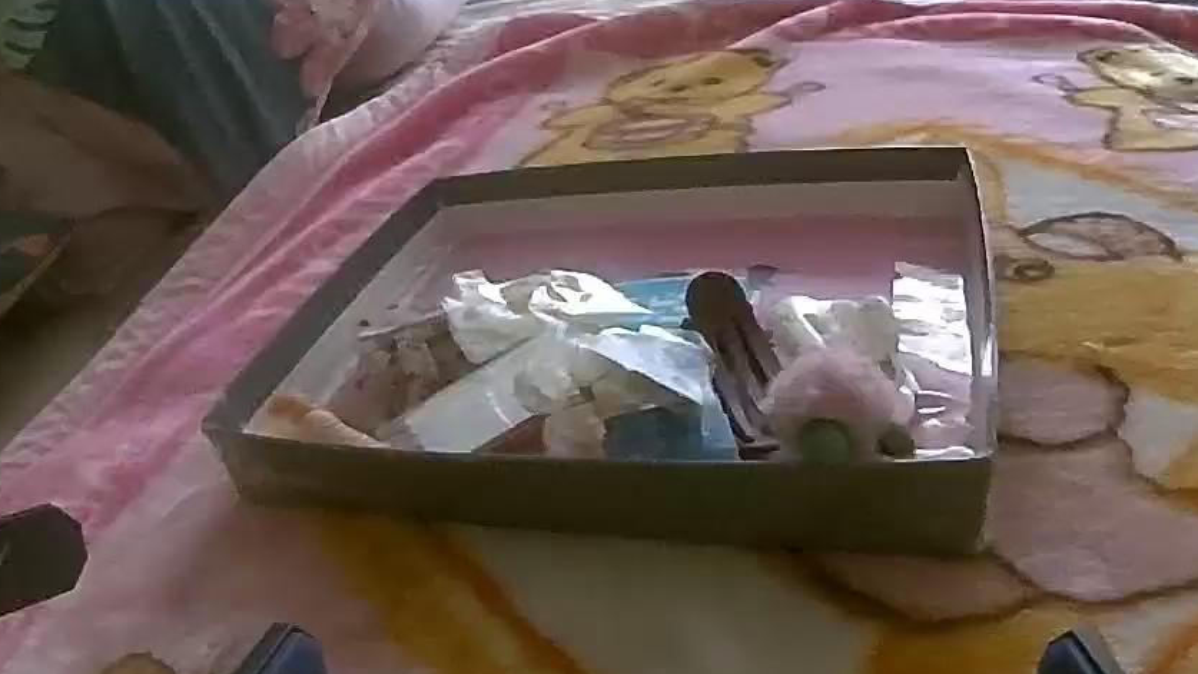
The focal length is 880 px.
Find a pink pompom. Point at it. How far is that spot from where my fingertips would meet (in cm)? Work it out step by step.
Where the fingertips would meet: pixel (687, 637), depth ≈ 12.9 cm
Pink pompom: pixel (828, 388), depth ≈ 25.0 cm
Forward = object depth - fingertip depth = 25.0 - 12.9 = 12.1 cm
Right of the fingertips ≈ 4.1 cm
Down from the fingertips ≈ -3.8 cm
Distance = sqrt(forward^2 + right^2 + down^2) = sqrt(12.1^2 + 4.1^2 + (-3.8)^2) = 13.3 cm
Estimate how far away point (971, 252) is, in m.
0.377
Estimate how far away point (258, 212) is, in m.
0.564
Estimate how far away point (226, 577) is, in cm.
30.3
